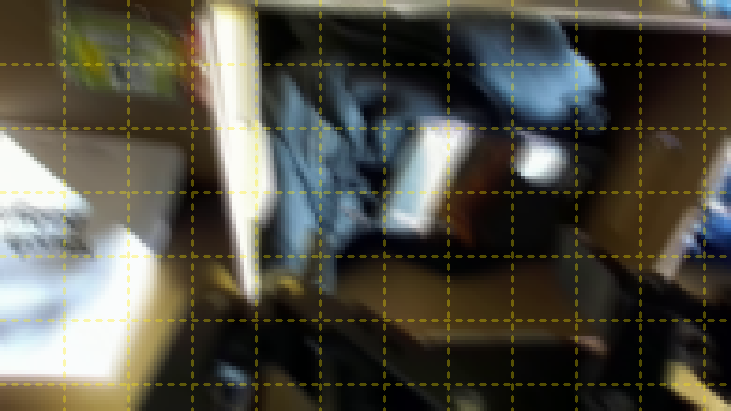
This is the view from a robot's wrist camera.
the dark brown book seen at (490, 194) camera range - 49 cm.
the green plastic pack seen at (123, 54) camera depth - 47 cm.
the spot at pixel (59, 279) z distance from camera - 41 cm.
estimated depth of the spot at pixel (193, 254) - 50 cm.
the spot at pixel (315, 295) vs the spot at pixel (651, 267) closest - The spot at pixel (315, 295).
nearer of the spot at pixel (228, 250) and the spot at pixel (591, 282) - The spot at pixel (591, 282).
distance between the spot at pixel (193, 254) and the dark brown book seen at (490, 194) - 36 cm.
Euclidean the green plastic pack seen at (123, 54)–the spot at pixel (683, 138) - 58 cm.
